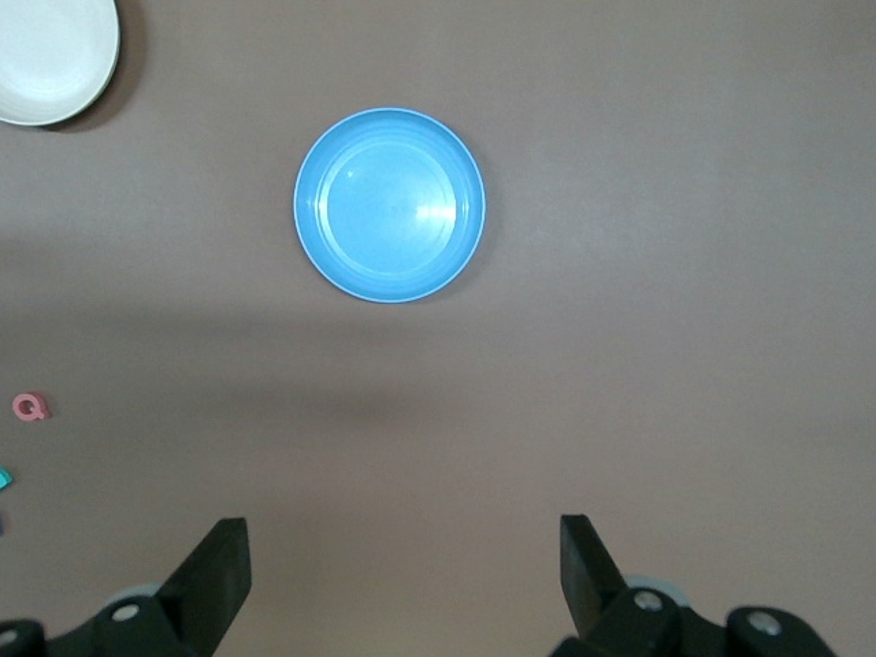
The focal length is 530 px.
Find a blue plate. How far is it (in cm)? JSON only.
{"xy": [389, 204], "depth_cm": 56.2}
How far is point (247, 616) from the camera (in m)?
0.642
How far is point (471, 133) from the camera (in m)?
0.554
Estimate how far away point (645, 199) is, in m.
0.556
